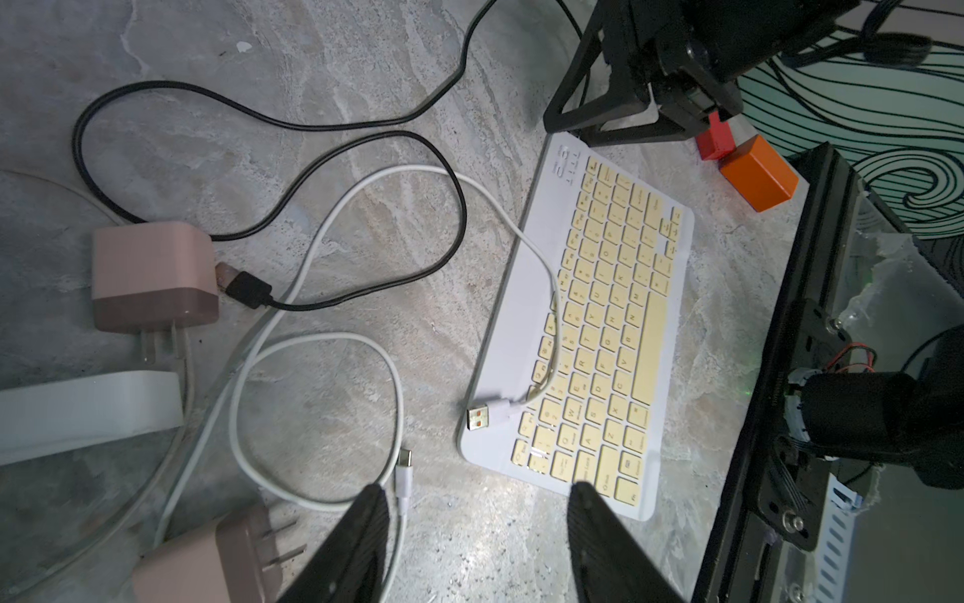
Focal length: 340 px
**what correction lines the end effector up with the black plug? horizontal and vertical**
Left 128 millimeters, up 16 millimeters

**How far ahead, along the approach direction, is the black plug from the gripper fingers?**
Around 107 millimeters

